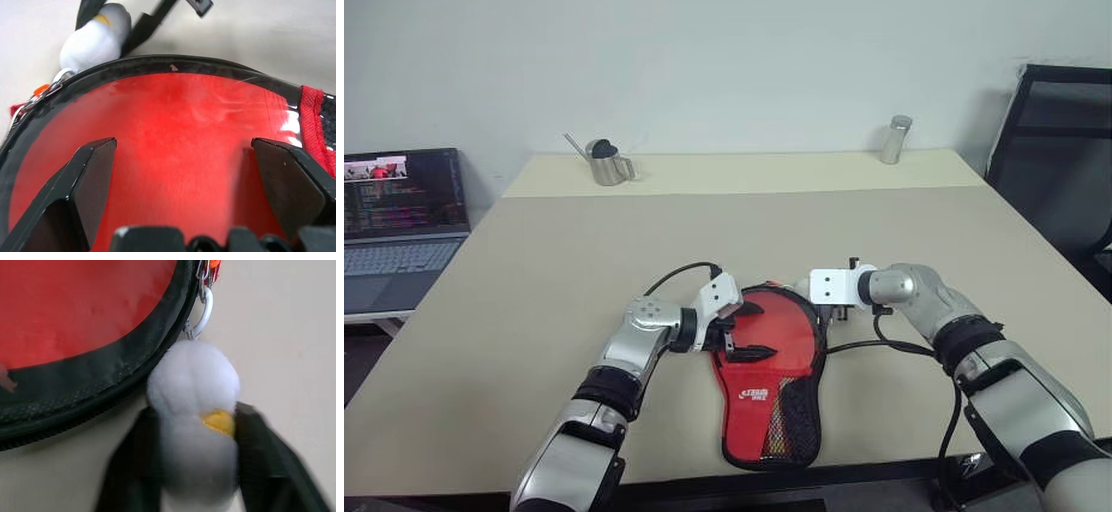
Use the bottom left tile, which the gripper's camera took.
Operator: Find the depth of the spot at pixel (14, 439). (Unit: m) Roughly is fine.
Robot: 0.07
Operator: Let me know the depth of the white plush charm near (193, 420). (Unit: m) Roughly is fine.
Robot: 0.08
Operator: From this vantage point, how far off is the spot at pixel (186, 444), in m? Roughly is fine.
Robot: 0.08
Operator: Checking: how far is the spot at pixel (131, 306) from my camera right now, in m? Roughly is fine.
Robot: 0.10
